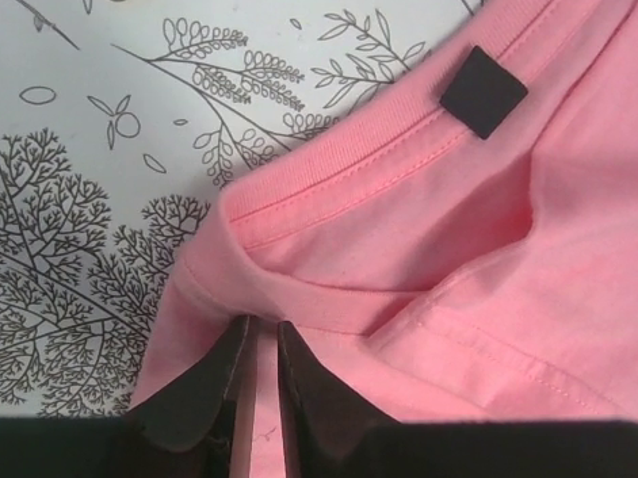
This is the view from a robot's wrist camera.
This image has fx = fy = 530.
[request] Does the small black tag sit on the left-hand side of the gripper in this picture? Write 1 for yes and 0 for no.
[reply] 0
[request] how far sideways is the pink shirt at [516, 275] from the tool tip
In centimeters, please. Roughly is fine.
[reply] Looks like 8 cm to the right.
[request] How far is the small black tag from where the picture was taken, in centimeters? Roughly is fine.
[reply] Depth: 13 cm.
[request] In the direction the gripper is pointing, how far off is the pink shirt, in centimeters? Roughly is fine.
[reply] I'd say 2 cm.
